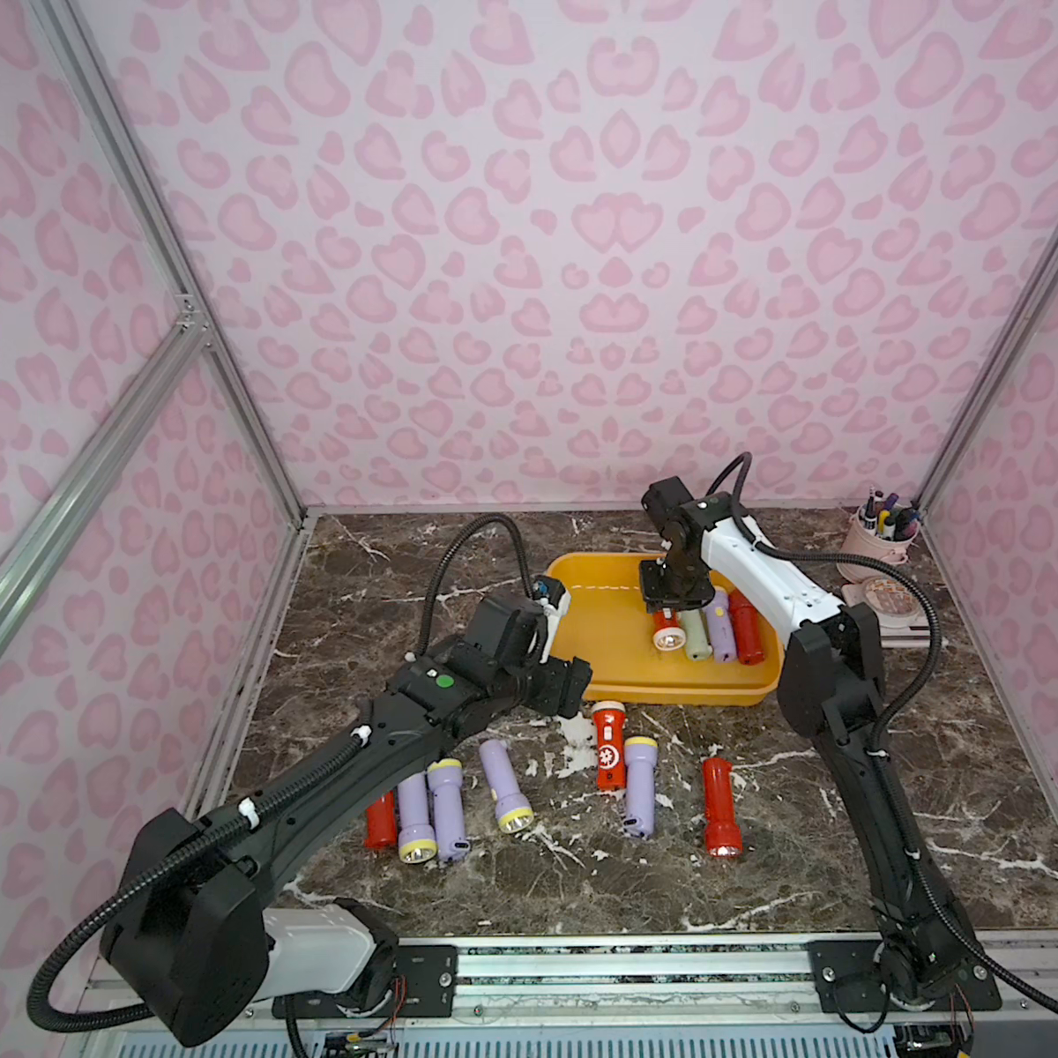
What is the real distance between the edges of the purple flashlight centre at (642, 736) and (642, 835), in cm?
12.5
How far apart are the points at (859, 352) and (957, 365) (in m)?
0.163
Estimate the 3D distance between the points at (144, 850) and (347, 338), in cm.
78.5
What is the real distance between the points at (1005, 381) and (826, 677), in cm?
69.4
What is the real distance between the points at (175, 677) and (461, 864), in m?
0.482
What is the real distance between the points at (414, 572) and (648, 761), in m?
0.520
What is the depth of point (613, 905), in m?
0.805
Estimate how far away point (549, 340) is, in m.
1.015
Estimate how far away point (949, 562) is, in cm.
120.6
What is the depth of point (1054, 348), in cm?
93.4
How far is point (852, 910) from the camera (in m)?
0.797
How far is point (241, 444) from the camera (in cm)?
110.2
